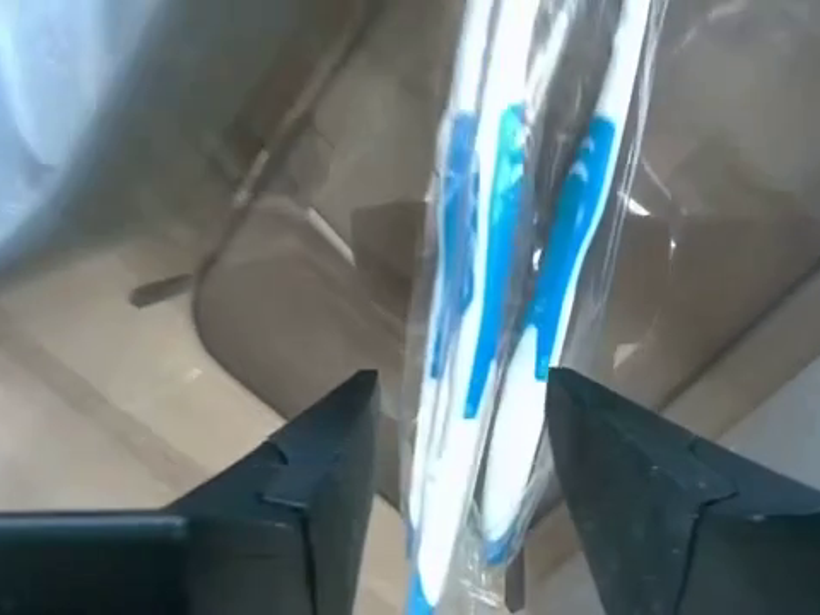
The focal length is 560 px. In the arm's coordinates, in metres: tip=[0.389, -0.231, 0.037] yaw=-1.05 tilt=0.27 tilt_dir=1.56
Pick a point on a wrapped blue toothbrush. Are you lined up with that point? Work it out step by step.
Wrapped blue toothbrush: at (515, 325)
Where the gripper would land: (480, 385)
Gap right in the image: about 0.005 m
Gap up in the image: about 0.010 m
Image right, in the arm's axes = (cos(yaw), sin(yaw)) = (cos(-1.05), sin(-1.05)) = (0.498, -0.867)
Image up, in the arm's axes = (-sin(yaw), cos(yaw)) = (0.867, 0.498)
Move = gap right * image right + gap up * image up = 0.005 * (0.498, -0.867) + 0.010 * (0.867, 0.498) = (0.011, 0.001) m
Target = tip + move = (0.389, -0.231) + (0.011, 0.001) = (0.400, -0.230) m
Distance to move = sqrt(0.011^2 + 0.001^2) = 0.011 m
Lined up (within 0.02 m)? 0.011 < 0.02, so yes
